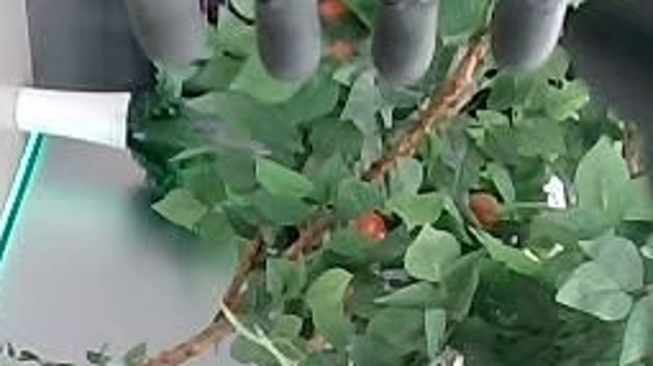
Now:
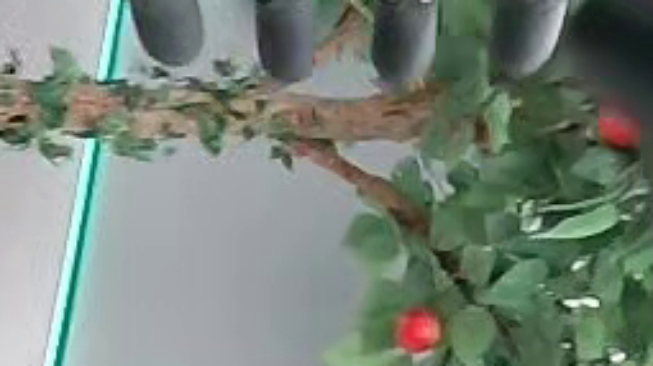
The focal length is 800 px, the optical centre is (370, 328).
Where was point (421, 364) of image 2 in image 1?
out of view
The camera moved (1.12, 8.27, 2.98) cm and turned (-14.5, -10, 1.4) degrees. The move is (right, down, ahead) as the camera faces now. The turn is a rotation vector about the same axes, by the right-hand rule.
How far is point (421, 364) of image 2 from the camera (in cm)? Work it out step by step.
In image 1: out of view, so can't triangulate
Depth by eye: about 63.9 cm
